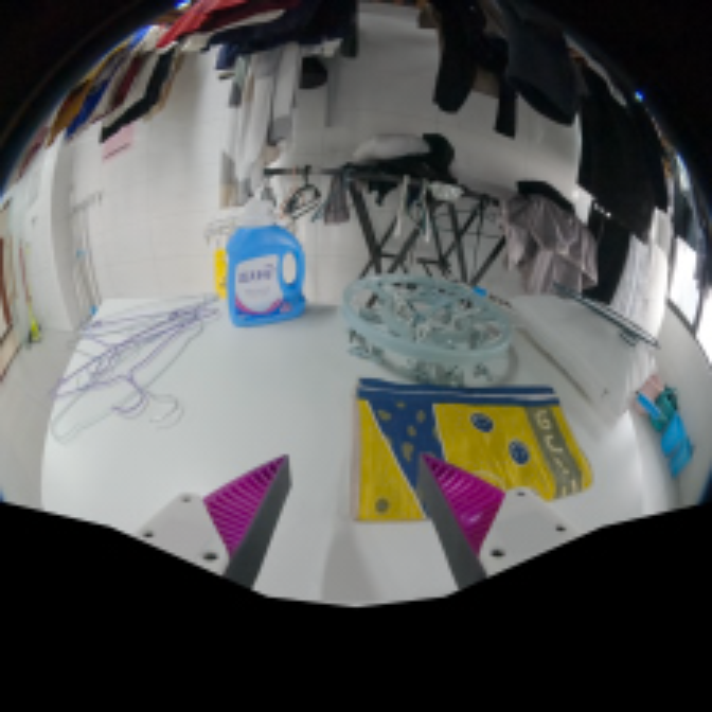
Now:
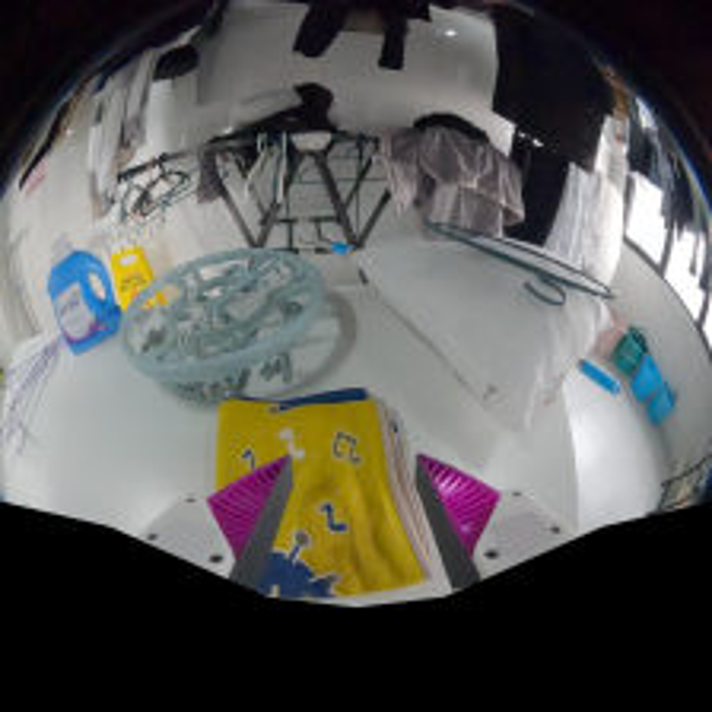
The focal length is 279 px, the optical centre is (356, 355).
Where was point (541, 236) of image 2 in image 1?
[606, 299]
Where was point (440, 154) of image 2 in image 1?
[543, 222]
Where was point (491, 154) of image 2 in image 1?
[577, 225]
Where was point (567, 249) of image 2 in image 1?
[625, 311]
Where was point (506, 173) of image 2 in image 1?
[587, 242]
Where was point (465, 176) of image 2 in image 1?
[560, 244]
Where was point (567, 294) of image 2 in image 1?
[637, 340]
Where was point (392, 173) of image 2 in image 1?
[509, 234]
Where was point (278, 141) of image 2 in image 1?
[420, 185]
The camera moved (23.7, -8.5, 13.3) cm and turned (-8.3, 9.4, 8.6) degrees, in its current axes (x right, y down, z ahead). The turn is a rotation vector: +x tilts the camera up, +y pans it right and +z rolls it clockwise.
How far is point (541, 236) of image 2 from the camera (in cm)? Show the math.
In image 1: (606, 299)
Lens distortion: too large to triangulate
Depth by eye ≈ 94.5 cm
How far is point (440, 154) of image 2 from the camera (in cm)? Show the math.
In image 1: (543, 222)
Lens distortion: too large to triangulate
Depth by eye ≈ 69.5 cm
